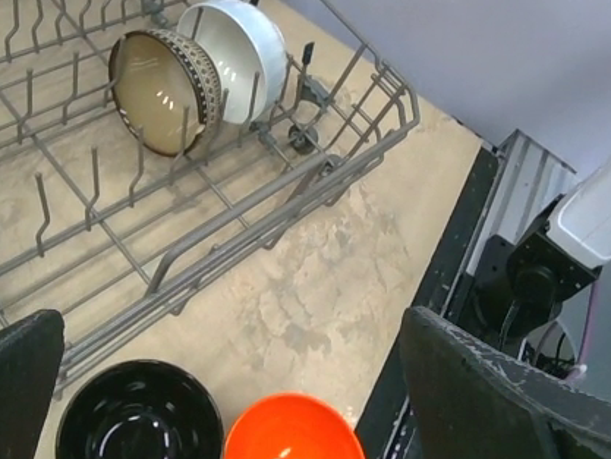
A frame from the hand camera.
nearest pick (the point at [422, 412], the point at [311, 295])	The point at [422, 412]
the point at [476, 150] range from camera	76 cm
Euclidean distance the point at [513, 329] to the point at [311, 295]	20 cm
